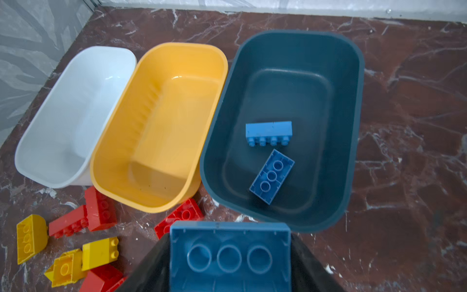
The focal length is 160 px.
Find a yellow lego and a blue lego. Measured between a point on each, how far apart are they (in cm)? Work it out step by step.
Yellow lego: pixel (99, 251), depth ≈ 23.9 cm
Blue lego: pixel (273, 133), depth ≈ 22.8 cm
Gap across the image ≈ 29.6 cm
Depth gap = 23.9 − 22.8 = 1.1 cm
Total distance = √(gap across the image² + depth gap²) = √(29.6² + 1.1²) = 29.6 cm
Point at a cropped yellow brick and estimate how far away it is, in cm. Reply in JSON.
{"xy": [65, 272], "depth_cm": 22.5}
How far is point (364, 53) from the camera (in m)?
0.28
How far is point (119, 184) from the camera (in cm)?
25.3
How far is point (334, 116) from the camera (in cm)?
23.9
